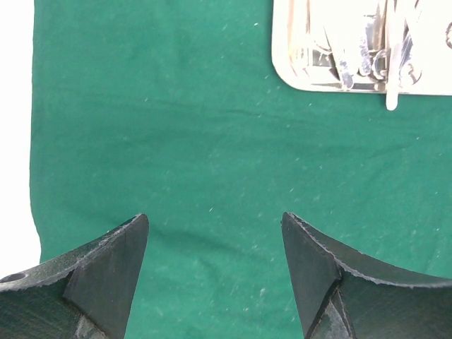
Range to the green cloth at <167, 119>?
25.3cm

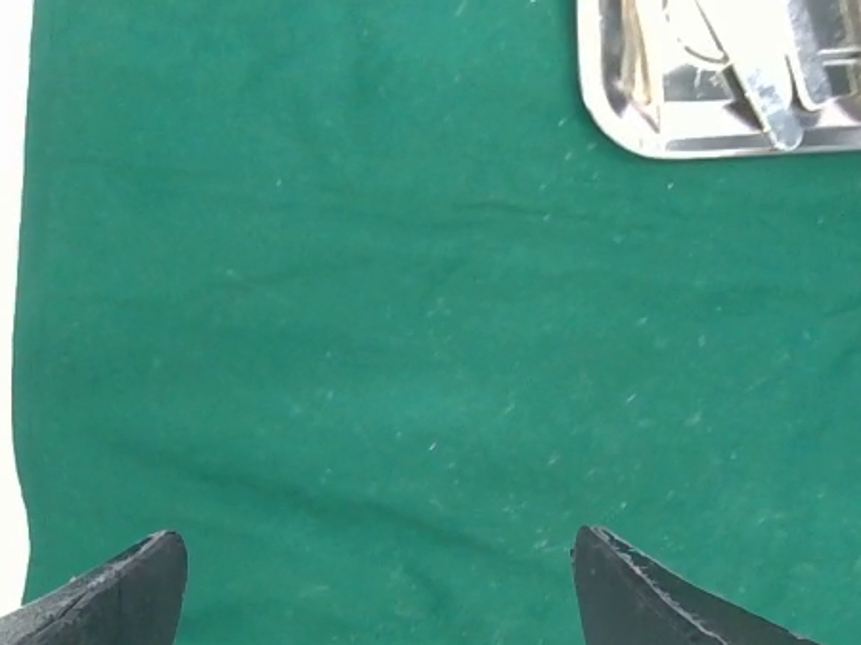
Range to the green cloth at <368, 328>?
29.8cm

